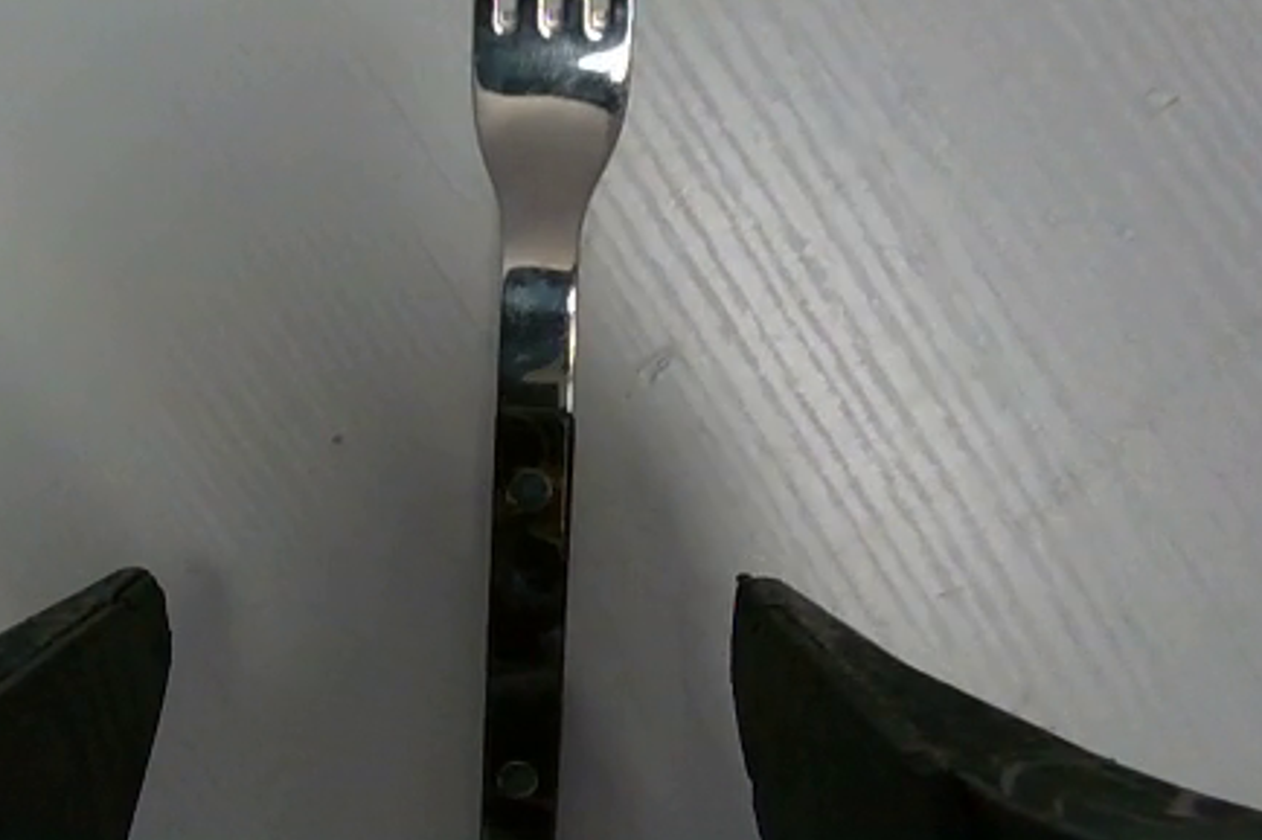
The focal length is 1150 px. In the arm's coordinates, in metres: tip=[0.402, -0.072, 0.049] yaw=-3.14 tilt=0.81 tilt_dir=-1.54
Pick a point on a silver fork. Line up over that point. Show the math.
Silver fork: pixel (536, 492)
Going straight down, the gripper lands at: (459, 558)
Error right in the image ≈ 0.012 m
Error up in the image ≈ 0.012 m
Image right, in the arm's axes = (cos(yaw), sin(yaw)) = (cos(-3.14), sin(-3.14)) = (-1.000, -0.002)
Image up, in the arm's axes = (-sin(yaw), cos(yaw)) = (0.002, -1.000)
Move = error right · image right + error up · image up = 0.012 · (-1.000, -0.002) + 0.012 · (0.002, -1.000) = (-0.012, -0.012) m
Target = tip + move = (0.402, -0.072) + (-0.012, -0.012) = (0.390, -0.084) m
Length of the move = √((-0.012)² + (-0.012)²) = 0.017 m
Lined up to begin with (within 0.02 m)? 0.017 < 0.02, so yes
